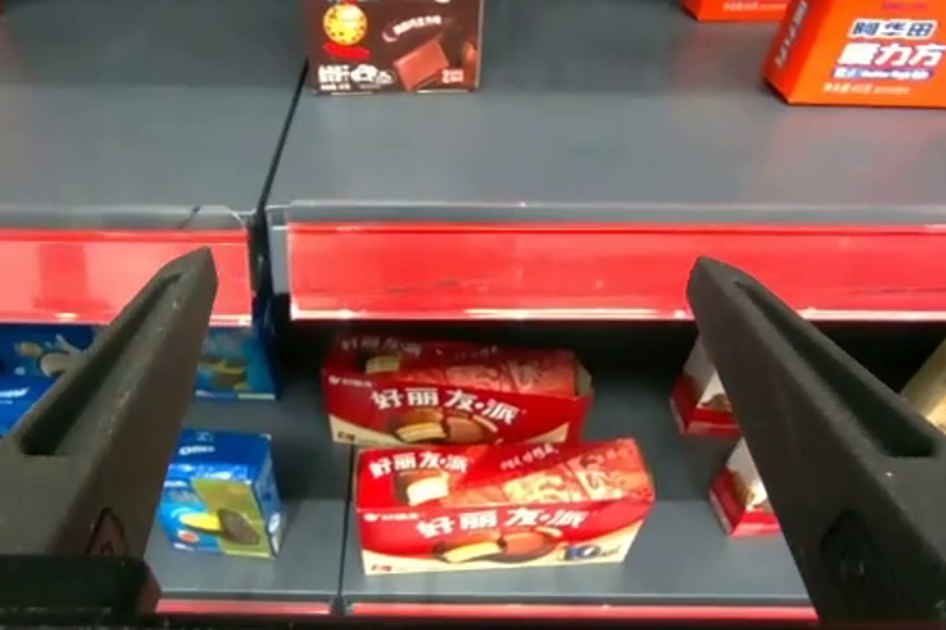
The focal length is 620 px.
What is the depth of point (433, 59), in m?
0.322
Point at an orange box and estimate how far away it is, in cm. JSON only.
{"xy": [899, 27], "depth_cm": 28.7}
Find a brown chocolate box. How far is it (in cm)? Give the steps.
Position in the image: (391, 0)
Edges: (304, 21), (480, 21)
Apparent size = 480 − 304 = 176 px
Physical size ≈ 8.8 cm
Depth = focal length × physical size ÷ apparent size = 620 × 8.8 ÷ 176 = 31.0 cm
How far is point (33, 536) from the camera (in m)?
0.065
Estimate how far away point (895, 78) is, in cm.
30.1
